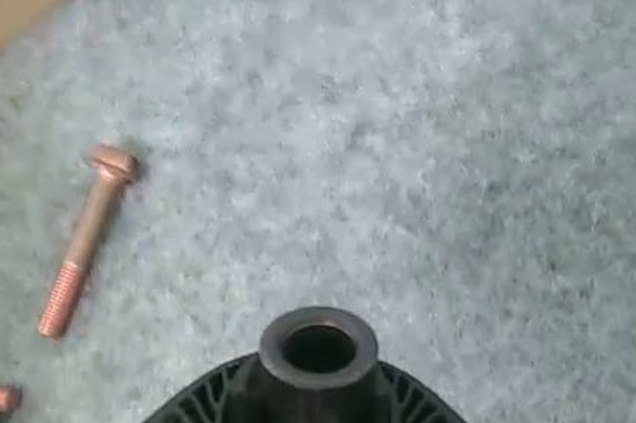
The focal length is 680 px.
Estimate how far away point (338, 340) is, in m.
0.120
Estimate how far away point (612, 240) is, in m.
0.213
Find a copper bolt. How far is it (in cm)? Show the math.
Location: (116, 166)
Edges: (61, 336), (118, 149)
Size in the image = sqrt((118 - 61)^2 + (336 - 149)^2) = 195 px
Actual size ≈ 7.3 cm
Depth = focal length * actual size / size in the image = 680 * 7.3 / 195 = 25.5 cm
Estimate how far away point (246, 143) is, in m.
0.255
